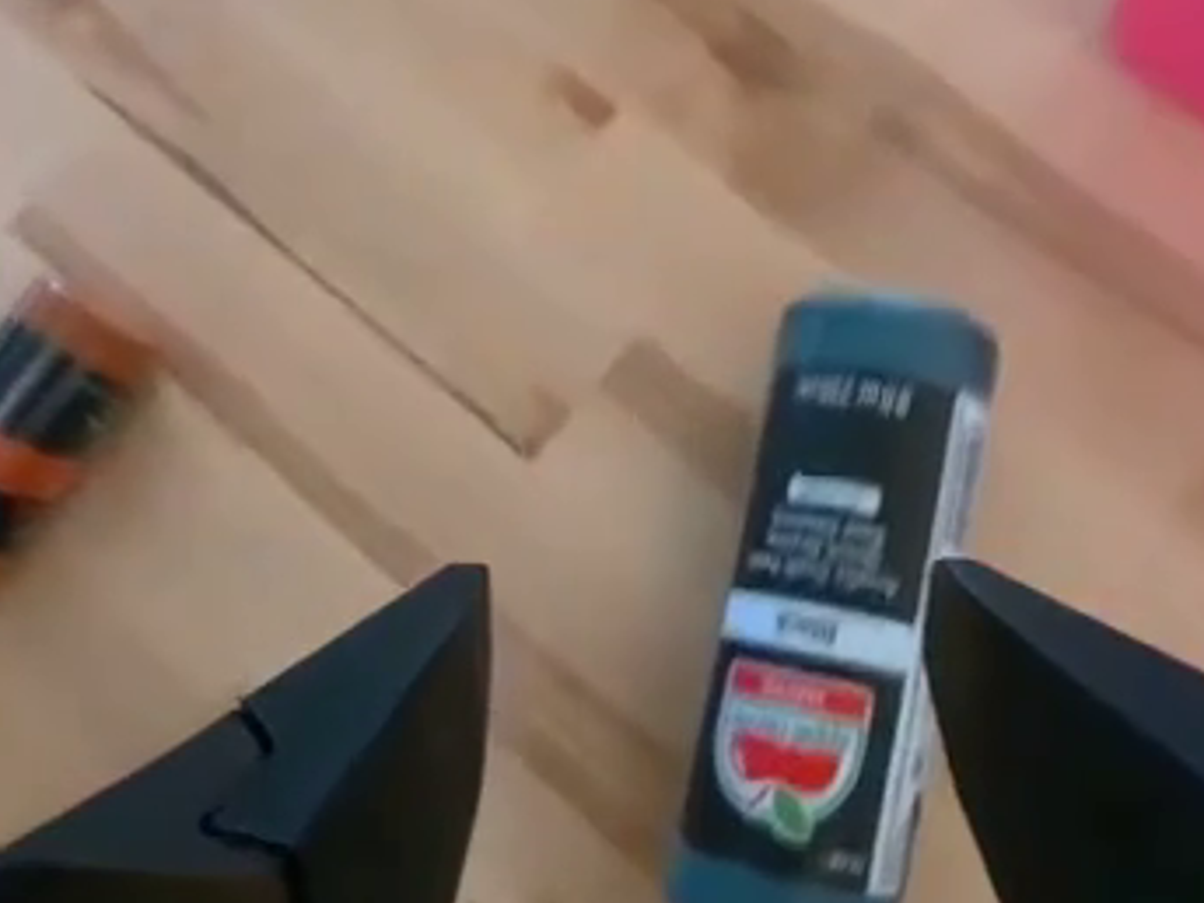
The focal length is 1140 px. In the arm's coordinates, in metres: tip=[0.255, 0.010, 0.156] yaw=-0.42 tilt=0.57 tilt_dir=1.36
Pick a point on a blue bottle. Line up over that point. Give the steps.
Blue bottle: at (810, 778)
Where the gripper would land: (759, 635)
Gap right in the image ~ 0.010 m
Gap up in the image ~ -0.027 m
Image right, in the arm's axes = (cos(yaw), sin(yaw)) = (cos(-0.42), sin(-0.42)) = (0.913, -0.408)
Image up, in the arm's axes = (-sin(yaw), cos(yaw)) = (0.408, 0.913)
Move = gap right * image right + gap up * image up = 0.010 * (0.913, -0.408) + (-0.027) * (0.408, 0.913) = (-0.002, -0.029) m
Target = tip + move = (0.255, 0.010) + (-0.002, -0.029) = (0.253, -0.019) m
Distance to move = sqrt((-0.002)**2 + (-0.029)**2) = 0.029 m
Already lined up (within 0.02 m)? 0.029 >= 0.02, so no
